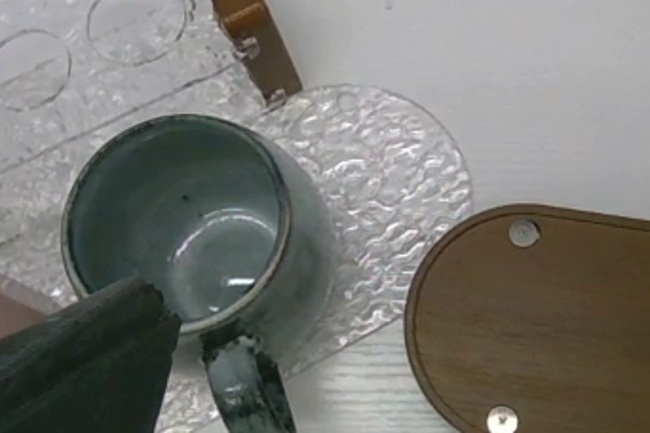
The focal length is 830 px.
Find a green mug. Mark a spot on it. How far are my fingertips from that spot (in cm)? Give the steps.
Where the fingertips would meet: pixel (408, 294), depth ~ 14.9 cm
Green mug: pixel (196, 213), depth ~ 35.2 cm
Forward = object depth - fingertip depth = 35.2 - 14.9 = 20.3 cm
Right of the fingertips ~ -9.7 cm
Down from the fingertips ~ -1.2 cm
Straight-line distance = sqrt(forward**2 + right**2 + down**2) = sqrt(20.3**2 + (-9.7)**2 + (-1.2)**2) = 22.5 cm
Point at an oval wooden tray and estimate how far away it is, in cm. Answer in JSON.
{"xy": [533, 316], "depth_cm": 33.2}
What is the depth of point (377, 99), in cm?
39.1
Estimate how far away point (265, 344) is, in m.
0.30
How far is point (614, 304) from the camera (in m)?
0.33
